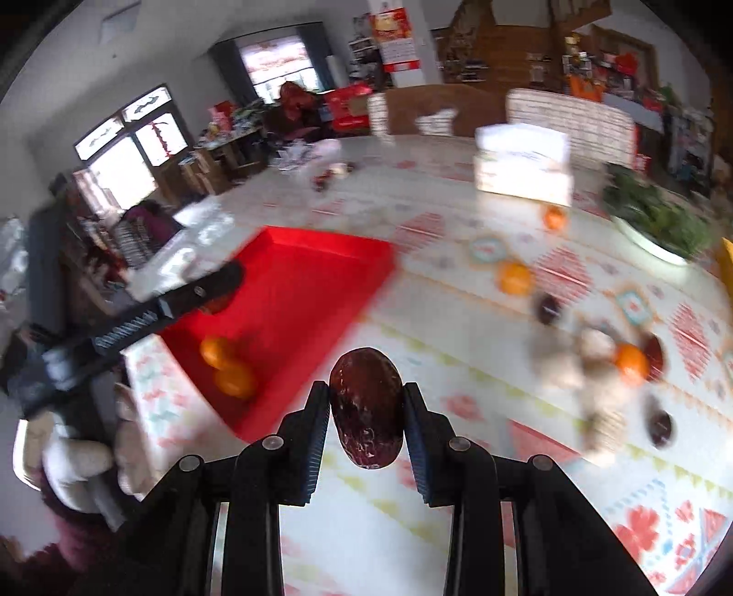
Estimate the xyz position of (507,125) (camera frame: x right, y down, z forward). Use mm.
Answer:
(211, -275, 297)

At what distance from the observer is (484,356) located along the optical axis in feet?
0.69

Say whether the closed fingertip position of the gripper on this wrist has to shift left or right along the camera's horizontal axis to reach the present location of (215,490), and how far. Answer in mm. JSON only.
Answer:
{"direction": "left", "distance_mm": 42}

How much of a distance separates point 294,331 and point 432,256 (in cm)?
17.1

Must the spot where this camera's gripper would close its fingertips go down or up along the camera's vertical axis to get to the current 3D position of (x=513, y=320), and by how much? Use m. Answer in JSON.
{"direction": "up", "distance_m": 0.033}

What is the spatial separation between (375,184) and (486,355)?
380 mm

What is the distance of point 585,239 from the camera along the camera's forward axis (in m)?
0.26

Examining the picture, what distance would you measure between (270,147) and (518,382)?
12.748ft

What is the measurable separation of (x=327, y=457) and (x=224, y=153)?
4701mm

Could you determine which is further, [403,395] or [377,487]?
[377,487]

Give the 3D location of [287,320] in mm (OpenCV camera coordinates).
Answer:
(-80, 4, 297)

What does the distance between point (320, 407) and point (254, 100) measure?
6.24m

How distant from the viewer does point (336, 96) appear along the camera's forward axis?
7.017ft

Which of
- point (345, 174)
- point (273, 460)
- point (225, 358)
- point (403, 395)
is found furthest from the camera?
point (345, 174)

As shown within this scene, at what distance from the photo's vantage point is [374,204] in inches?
16.44

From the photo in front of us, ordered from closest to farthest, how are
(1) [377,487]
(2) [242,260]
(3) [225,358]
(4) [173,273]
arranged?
(1) [377,487] → (3) [225,358] → (2) [242,260] → (4) [173,273]

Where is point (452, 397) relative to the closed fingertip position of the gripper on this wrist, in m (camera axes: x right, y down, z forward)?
(0.067, 0.024, 0.069)

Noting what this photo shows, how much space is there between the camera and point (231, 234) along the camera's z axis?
51.5cm

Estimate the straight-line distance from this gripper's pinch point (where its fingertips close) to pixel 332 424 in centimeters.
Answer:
9.6

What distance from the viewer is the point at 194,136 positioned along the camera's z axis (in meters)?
3.66

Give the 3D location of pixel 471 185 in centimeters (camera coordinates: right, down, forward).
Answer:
(17.5, -20.8, 39.0)

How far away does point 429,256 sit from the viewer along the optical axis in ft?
1.00

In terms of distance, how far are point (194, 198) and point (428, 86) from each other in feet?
15.50

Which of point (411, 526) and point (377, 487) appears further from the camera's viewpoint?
point (377, 487)

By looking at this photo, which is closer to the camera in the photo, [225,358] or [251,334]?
[225,358]

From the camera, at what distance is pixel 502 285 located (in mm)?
233

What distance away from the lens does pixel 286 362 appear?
260 millimetres
